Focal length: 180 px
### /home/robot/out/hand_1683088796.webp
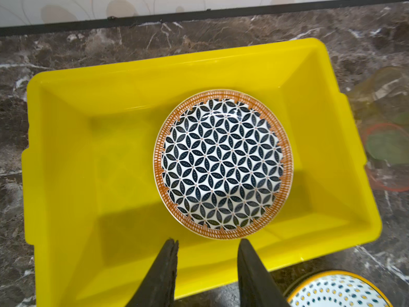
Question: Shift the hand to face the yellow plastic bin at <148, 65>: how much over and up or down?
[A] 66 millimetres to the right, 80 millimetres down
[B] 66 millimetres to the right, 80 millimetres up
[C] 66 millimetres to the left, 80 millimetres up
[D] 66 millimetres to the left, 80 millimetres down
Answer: [C]

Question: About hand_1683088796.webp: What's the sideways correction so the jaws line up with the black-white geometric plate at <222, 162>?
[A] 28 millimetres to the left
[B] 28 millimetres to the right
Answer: [B]

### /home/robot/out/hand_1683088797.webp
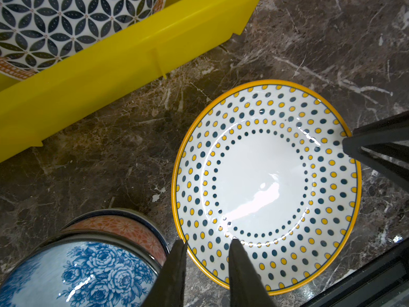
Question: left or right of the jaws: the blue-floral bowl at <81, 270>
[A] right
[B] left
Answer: [B]

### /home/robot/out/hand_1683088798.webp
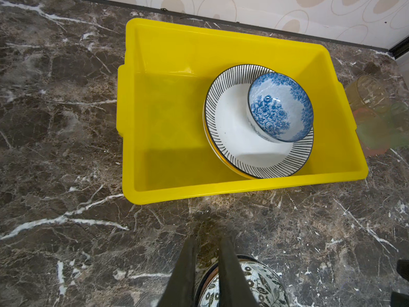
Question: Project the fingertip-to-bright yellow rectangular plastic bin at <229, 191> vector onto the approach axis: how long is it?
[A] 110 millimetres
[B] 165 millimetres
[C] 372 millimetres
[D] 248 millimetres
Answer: [A]

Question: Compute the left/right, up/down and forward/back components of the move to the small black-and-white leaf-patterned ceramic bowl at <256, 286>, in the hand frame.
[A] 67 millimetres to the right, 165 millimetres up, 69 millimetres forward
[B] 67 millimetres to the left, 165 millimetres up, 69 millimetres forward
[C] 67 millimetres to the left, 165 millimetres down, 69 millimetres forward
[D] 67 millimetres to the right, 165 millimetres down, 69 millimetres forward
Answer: [D]

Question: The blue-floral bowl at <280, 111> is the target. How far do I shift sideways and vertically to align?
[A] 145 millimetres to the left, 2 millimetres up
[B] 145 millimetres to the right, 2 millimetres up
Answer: [B]

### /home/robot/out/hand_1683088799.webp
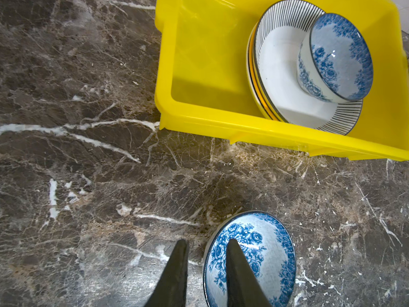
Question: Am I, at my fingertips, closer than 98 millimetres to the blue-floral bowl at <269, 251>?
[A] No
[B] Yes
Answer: [A]

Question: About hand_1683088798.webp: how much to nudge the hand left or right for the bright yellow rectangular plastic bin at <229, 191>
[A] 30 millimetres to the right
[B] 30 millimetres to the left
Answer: [A]

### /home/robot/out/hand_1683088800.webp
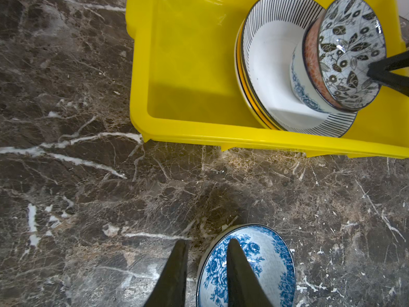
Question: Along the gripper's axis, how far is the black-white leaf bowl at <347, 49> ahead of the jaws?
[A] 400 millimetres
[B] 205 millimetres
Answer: [B]

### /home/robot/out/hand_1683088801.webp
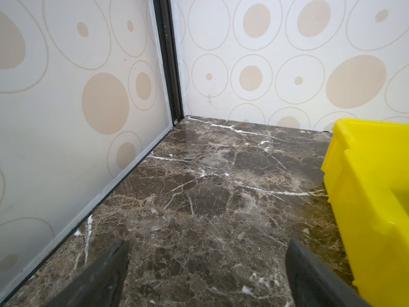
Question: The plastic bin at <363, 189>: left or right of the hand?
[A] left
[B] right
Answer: [B]

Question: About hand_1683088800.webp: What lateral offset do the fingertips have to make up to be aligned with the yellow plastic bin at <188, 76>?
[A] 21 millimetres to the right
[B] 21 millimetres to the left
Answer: [B]

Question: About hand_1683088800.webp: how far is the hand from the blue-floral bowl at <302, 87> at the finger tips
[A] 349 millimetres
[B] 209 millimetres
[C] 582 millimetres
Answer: [B]

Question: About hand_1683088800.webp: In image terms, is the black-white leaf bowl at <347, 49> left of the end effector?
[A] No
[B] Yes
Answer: [A]

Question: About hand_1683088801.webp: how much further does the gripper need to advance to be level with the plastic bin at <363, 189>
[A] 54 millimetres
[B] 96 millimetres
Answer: [A]

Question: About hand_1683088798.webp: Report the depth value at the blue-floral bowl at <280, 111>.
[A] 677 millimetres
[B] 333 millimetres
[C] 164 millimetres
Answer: [B]

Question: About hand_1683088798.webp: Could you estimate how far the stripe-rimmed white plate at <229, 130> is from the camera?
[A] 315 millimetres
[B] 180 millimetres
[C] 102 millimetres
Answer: [A]

